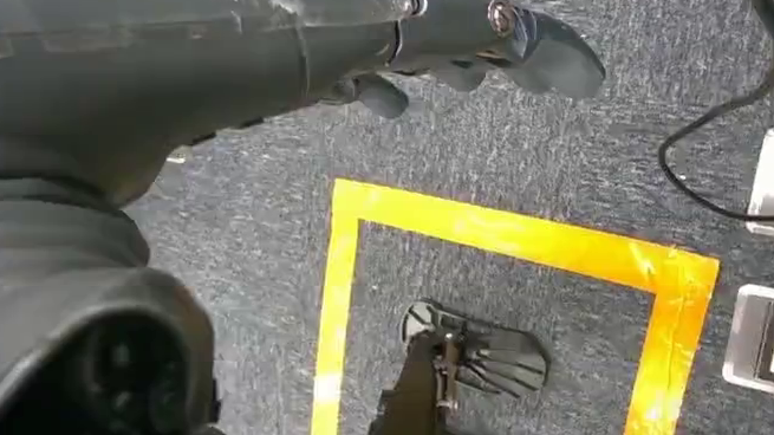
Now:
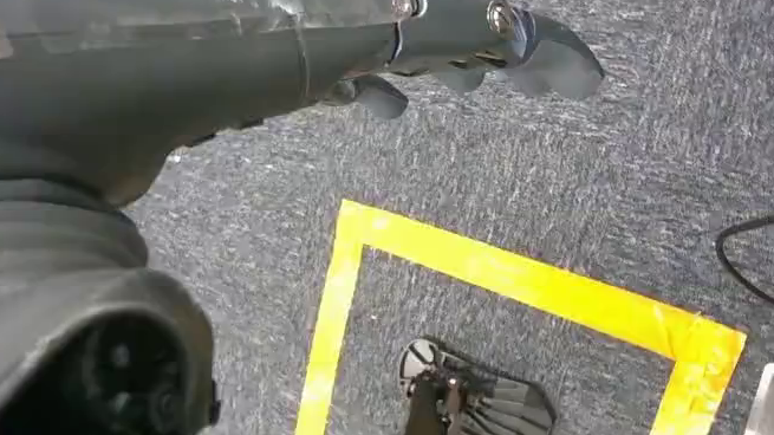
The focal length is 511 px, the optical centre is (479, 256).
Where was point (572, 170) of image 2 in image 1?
[544, 124]
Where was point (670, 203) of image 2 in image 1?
[637, 143]
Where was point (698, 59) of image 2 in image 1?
[651, 2]
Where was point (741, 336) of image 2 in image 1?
[715, 262]
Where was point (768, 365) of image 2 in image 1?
[742, 288]
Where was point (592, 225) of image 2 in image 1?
[567, 173]
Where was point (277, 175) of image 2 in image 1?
[273, 163]
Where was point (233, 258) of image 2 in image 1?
[241, 247]
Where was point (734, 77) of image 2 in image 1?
[686, 15]
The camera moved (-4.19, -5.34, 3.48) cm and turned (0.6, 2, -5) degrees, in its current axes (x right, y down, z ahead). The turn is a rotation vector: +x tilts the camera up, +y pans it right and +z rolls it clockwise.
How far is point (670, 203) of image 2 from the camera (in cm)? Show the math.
Same point in image 1: (637, 143)
Lens distortion: small
Without the rotation = (637, 143) rotated by (-0.6, -2, 5) degrees = (626, 163)
Parallax in x = 626 - 670 = -44 px
Pixels from centre = 626 - 479 = 147 px
Depth = (focal length * move right - pixels from centre * move ahead) / parallax = (511 * (-4.19) - 147 * 3.48) / (-44) = (-2141.09 - 511.56) / (-44) = -2652.65 / (-44) = 60.3 cm
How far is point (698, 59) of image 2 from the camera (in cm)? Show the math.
Same point in image 1: (651, 2)
Lens distortion: small
Without the rotation = (651, 2) rotated by (-0.6, -2, 5) degrees = (651, 26)
Parallax in x = 651 - 698 = -47 px
Pixels from centre = 651 - 479 = 172 px
Depth = (focal length * move right - pixels from centre * move ahead) / parallax = (511 * (-4.19) - 172 * 3.48) / (-47) = (-2141.09 - 598.56) / (-47) = -2739.65 / (-47) = 58.3 cm
